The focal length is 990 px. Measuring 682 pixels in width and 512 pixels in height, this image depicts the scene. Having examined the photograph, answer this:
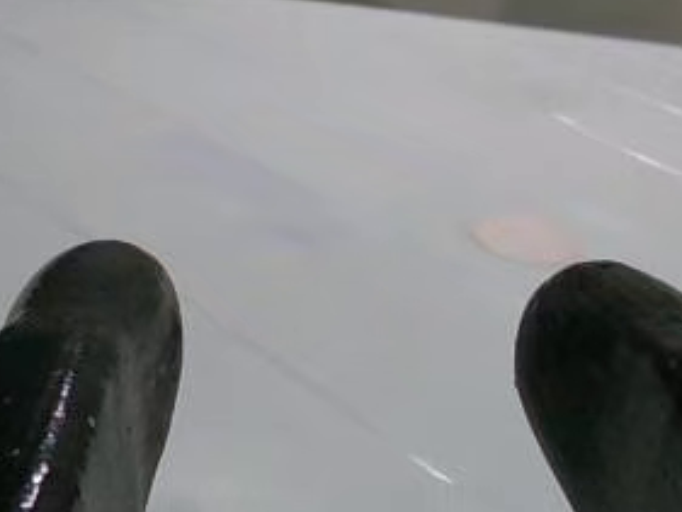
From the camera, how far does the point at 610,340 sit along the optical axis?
0.09 meters

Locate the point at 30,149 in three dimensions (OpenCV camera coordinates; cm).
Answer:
(-14.1, -4.9, 44.0)

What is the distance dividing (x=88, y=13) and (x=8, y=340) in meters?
0.76

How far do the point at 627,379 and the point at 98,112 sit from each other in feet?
1.46

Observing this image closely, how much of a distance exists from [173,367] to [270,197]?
13.34 inches

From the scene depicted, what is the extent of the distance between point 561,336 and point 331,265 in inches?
11.63

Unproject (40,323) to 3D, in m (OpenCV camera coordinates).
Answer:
(-0.023, 0.005, 0.076)

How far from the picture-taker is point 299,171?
0.47 metres

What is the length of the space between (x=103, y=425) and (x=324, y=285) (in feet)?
1.01

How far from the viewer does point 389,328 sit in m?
0.36

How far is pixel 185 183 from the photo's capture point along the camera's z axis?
0.44 m

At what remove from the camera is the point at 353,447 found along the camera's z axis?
292 mm

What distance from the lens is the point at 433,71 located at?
76.8 centimetres

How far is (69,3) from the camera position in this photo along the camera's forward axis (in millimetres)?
803

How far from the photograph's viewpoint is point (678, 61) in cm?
82.7

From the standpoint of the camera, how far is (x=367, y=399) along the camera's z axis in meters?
0.32

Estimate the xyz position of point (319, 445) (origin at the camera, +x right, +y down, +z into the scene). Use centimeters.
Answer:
(-0.6, 5.5, 29.1)
